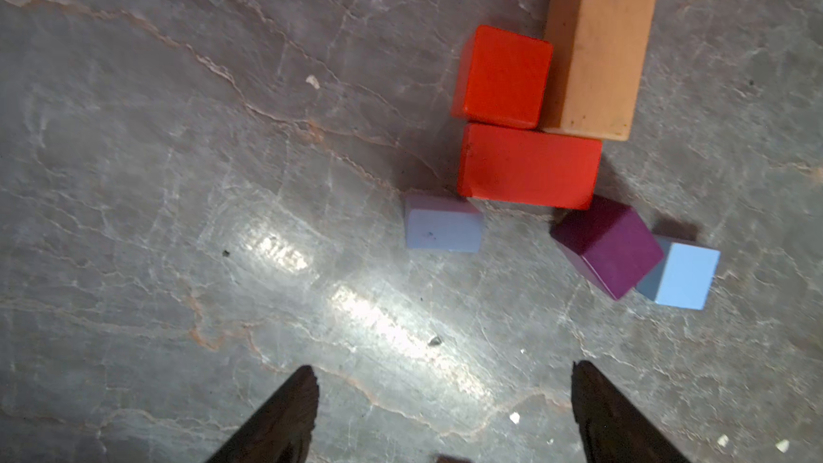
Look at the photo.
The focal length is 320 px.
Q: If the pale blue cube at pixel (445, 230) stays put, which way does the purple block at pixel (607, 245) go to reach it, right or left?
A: left
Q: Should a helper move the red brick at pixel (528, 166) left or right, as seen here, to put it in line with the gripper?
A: left
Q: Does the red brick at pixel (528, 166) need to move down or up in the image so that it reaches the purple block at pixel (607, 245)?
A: down
